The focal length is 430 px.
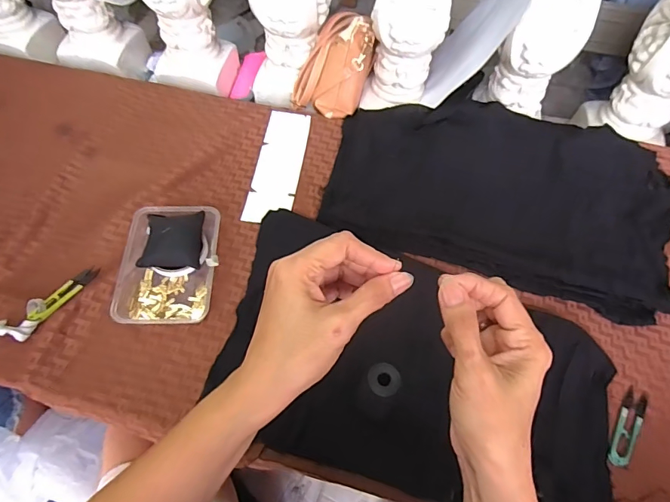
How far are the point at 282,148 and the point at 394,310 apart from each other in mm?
359

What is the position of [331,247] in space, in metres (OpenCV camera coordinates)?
(-0.002, -0.002, 0.286)

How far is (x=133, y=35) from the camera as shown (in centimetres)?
87.6

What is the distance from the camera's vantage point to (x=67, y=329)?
54.1 cm

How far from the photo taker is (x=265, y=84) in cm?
81.8

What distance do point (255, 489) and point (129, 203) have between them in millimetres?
760

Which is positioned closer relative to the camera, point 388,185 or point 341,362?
point 341,362

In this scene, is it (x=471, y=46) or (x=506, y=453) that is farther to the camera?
(x=471, y=46)

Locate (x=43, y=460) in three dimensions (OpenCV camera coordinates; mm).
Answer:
(-480, 344, 703)

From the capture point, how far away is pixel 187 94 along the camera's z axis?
775mm

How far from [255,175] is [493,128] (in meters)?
0.402

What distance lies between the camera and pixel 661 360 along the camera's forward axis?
1.823 ft

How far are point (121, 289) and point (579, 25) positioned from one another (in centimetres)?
72.3

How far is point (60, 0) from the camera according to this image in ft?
2.457

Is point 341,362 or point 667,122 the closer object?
point 341,362

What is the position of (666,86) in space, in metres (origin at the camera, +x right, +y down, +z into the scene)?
(0.497, -0.248, 0.640)

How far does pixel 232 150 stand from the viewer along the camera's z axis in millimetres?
704

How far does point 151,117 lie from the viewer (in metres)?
0.726

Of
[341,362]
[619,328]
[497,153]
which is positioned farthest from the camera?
[497,153]

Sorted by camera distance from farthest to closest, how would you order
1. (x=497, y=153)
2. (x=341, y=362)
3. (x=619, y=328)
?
(x=497, y=153)
(x=619, y=328)
(x=341, y=362)

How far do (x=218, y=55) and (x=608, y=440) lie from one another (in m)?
0.883

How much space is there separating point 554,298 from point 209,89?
0.712 meters

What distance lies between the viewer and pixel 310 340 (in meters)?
0.270
